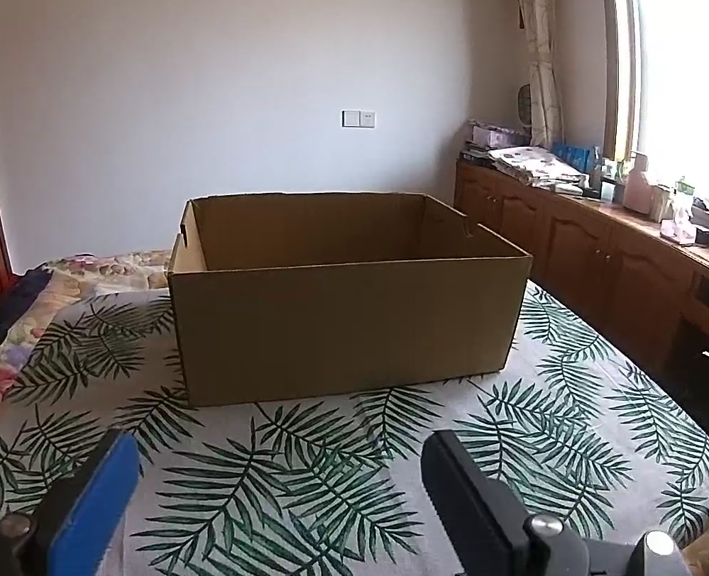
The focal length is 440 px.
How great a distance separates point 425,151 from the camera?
2298 millimetres

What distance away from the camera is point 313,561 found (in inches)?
8.60

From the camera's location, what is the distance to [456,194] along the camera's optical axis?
7.883 feet

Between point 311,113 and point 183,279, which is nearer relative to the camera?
point 183,279

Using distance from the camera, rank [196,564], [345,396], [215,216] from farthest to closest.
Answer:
[215,216]
[345,396]
[196,564]

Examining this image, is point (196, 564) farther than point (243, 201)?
No

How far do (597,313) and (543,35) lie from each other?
4.519ft

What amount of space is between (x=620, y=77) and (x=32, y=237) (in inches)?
118.57

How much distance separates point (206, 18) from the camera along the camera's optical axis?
169.5cm

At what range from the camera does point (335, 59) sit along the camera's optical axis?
6.446ft

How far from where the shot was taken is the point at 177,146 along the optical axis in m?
1.910

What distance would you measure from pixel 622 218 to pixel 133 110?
6.999ft

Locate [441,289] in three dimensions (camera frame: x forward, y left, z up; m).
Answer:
(0.349, -0.070, 0.000)

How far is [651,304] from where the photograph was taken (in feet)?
3.971

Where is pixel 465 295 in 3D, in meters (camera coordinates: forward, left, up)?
(0.360, -0.094, -0.005)

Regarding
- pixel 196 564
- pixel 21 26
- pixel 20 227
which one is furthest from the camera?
pixel 20 227

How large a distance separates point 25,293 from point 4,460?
91.1 centimetres

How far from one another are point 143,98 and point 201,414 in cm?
195.7

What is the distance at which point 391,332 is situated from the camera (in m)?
0.353

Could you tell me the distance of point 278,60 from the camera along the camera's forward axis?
6.203 ft

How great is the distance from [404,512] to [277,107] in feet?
6.732

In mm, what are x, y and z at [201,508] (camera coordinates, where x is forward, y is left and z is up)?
(244, 96, -143)

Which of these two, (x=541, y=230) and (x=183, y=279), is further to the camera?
(x=541, y=230)
